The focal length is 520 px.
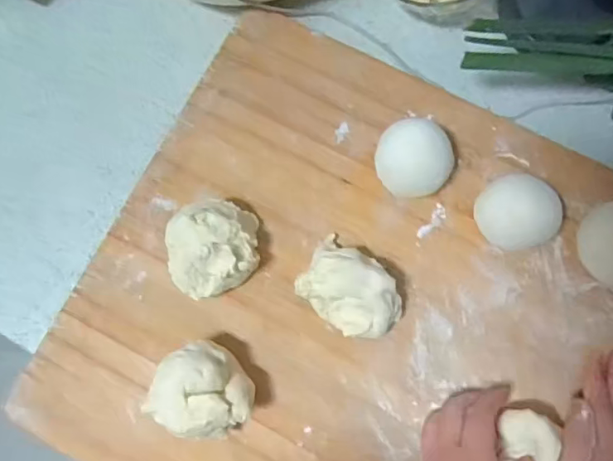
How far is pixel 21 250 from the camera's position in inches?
17.82

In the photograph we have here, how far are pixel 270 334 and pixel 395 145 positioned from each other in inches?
7.06

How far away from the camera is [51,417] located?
1.357ft

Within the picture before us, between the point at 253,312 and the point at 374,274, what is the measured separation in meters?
0.109

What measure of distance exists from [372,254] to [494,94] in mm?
194

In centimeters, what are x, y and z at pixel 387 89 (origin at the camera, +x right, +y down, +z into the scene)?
(7.0, -12.3, 45.7)

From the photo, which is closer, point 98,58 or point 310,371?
point 310,371

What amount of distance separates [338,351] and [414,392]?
0.219 ft

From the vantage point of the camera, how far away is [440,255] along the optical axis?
427 millimetres

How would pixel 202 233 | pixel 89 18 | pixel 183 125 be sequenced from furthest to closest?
pixel 89 18, pixel 183 125, pixel 202 233

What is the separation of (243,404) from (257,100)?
0.252 meters

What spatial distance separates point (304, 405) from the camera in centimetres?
41.0

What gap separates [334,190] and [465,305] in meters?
0.142

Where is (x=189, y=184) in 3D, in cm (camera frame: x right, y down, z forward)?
(-10.0, -3.9, 44.7)

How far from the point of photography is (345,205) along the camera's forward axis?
0.440 metres

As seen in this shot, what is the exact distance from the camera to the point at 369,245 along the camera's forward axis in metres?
0.432

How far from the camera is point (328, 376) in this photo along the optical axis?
412 millimetres

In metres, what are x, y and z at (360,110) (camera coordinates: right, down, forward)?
(0.047, -0.104, 0.453)

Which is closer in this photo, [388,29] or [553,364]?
[553,364]

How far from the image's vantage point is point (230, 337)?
16.51 inches

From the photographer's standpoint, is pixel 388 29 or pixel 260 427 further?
pixel 388 29

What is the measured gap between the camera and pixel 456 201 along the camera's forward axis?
0.434m

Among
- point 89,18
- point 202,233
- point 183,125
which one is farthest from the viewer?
point 89,18
